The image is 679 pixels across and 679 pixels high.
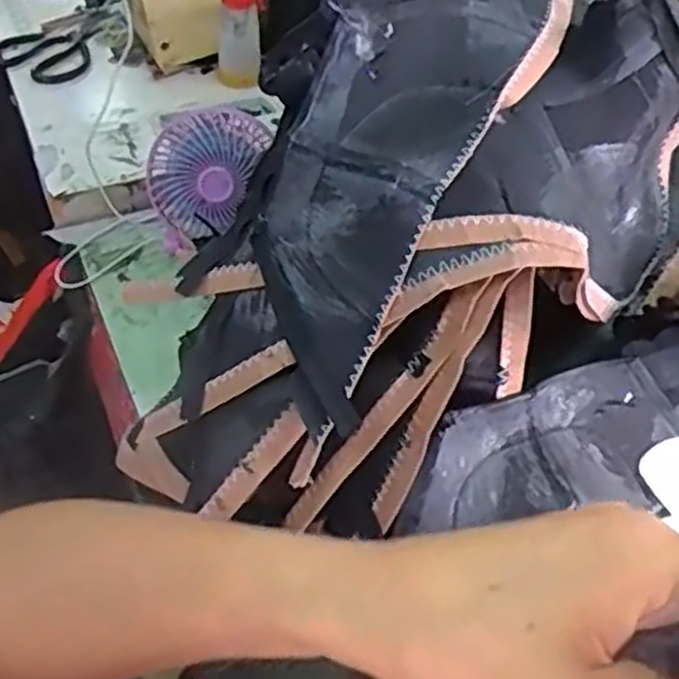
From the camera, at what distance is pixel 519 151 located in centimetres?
44.8

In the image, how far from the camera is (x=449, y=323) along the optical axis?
448 millimetres

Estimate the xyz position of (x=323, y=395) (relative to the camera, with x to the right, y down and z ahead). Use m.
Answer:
(-0.009, 0.031, 0.432)

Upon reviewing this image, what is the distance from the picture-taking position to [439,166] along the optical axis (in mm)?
431

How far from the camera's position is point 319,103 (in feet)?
1.523

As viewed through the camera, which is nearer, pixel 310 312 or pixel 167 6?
pixel 310 312

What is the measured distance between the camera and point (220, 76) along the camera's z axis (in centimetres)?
89.2

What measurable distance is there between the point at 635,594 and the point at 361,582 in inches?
2.91

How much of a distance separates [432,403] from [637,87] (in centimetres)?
23.4

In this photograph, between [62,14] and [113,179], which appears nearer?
[113,179]

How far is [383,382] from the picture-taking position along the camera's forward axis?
1.491 ft

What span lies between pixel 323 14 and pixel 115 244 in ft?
1.191

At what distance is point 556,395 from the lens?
499mm

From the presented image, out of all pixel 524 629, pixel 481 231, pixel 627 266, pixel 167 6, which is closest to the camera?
pixel 524 629

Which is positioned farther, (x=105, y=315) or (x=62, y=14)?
(x=62, y=14)

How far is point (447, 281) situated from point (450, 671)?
0.246m

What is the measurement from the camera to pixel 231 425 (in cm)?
46.1

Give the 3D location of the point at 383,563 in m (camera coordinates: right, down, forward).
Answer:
(0.013, 0.065, 0.230)

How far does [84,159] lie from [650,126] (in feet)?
1.810

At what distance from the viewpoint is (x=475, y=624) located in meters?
0.205

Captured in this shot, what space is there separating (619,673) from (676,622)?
0.020 metres

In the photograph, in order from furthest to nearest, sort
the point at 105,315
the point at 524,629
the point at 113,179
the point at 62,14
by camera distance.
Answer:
the point at 62,14
the point at 113,179
the point at 105,315
the point at 524,629

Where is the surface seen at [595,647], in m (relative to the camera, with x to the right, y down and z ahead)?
(0.065, 0.078, 0.201)
